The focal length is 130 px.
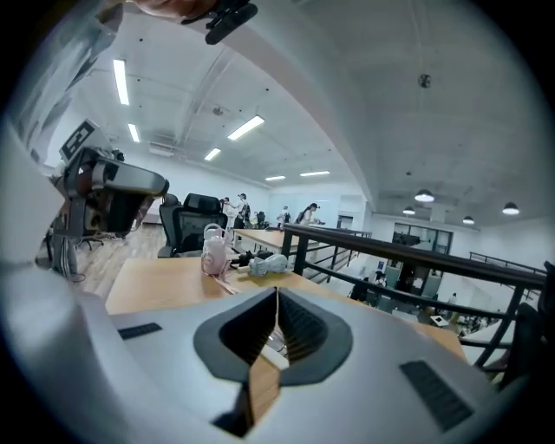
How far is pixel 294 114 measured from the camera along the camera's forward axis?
8.863ft

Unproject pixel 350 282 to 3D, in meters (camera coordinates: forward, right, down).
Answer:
(0.635, 0.397, 0.340)

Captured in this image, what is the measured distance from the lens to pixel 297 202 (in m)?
5.782

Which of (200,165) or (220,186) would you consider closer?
(200,165)

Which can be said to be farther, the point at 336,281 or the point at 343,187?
the point at 343,187

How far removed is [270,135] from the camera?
3784 millimetres

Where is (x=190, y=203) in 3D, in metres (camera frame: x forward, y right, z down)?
(1.045, -0.819, -0.168)

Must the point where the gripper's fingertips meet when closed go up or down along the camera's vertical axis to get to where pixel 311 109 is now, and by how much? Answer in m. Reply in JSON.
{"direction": "up", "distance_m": 1.159}

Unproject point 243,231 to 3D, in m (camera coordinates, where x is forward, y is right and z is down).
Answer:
(1.839, -0.531, 0.150)

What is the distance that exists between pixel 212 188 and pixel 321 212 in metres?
4.932

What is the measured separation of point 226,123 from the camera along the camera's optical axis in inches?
125.95

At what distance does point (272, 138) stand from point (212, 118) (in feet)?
6.478

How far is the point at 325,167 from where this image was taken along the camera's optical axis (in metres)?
5.030

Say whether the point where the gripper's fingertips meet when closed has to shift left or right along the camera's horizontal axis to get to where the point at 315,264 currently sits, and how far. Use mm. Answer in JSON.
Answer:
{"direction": "right", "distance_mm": 237}

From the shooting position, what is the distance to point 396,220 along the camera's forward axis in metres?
4.654

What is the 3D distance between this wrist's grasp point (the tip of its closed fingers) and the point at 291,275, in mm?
626

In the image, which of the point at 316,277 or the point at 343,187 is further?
the point at 343,187

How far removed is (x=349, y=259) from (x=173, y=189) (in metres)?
6.470

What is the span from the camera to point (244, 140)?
4.233 meters

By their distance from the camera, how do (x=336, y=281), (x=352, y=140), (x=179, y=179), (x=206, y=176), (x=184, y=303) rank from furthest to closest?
1. (x=206, y=176)
2. (x=179, y=179)
3. (x=336, y=281)
4. (x=352, y=140)
5. (x=184, y=303)

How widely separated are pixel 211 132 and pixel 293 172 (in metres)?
3.843

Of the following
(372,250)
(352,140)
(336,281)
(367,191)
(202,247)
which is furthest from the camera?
(367,191)

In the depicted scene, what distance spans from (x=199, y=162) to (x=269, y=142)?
3.030m

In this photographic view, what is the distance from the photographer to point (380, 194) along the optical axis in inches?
199.97

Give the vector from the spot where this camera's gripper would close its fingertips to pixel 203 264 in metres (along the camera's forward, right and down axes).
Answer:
(0.408, -0.334, 0.140)

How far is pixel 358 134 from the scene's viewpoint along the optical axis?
5.841 feet

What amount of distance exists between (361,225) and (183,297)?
17.202 feet
